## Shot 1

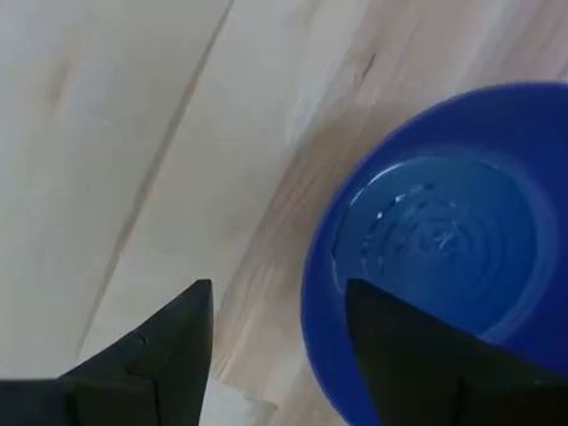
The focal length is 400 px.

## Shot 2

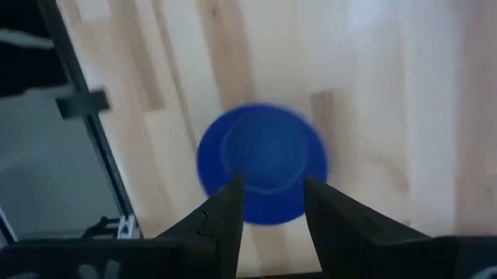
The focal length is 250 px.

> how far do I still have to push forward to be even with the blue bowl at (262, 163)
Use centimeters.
about 13.9 cm
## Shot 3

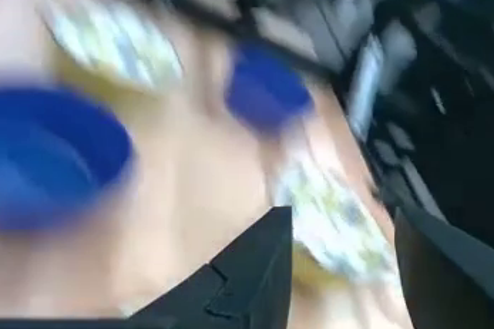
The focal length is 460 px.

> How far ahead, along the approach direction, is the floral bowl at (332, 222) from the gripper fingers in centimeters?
about 29.7 cm
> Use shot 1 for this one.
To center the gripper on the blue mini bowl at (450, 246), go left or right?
right
